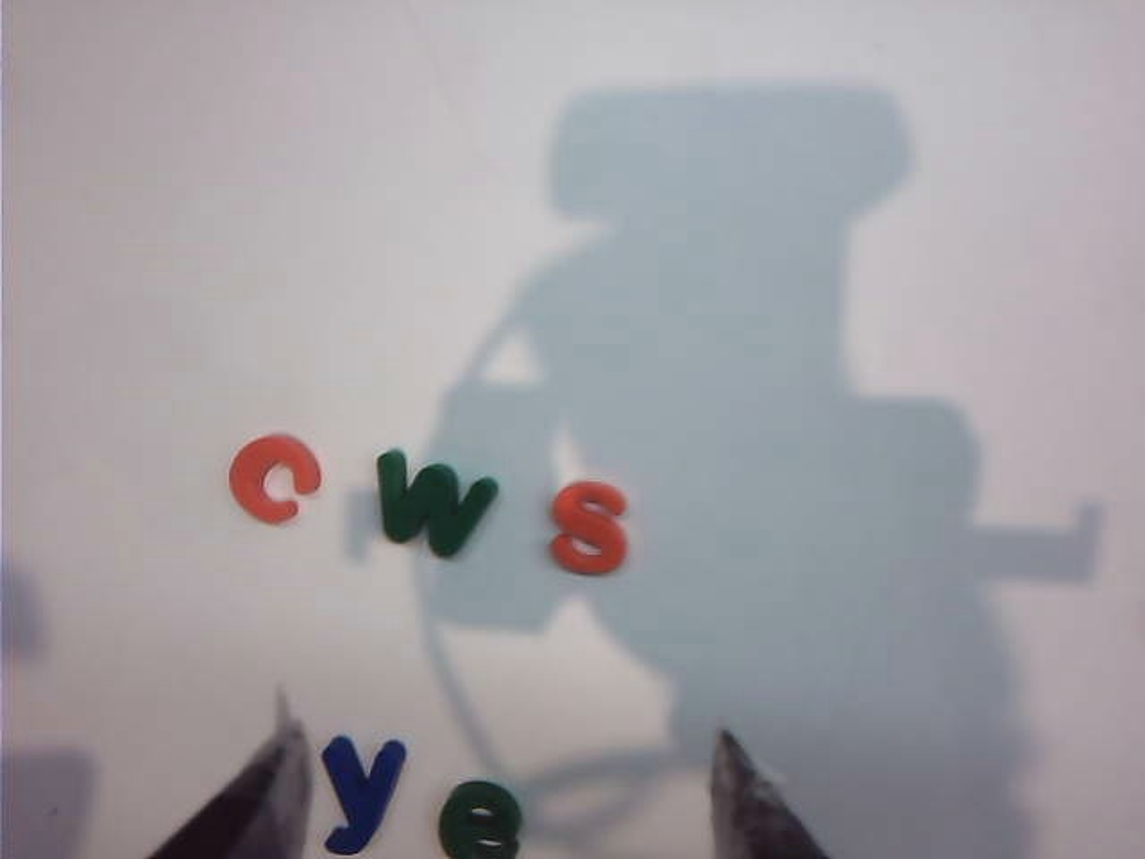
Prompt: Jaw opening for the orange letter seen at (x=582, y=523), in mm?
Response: 15

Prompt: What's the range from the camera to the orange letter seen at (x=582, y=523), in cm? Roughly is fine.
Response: 21

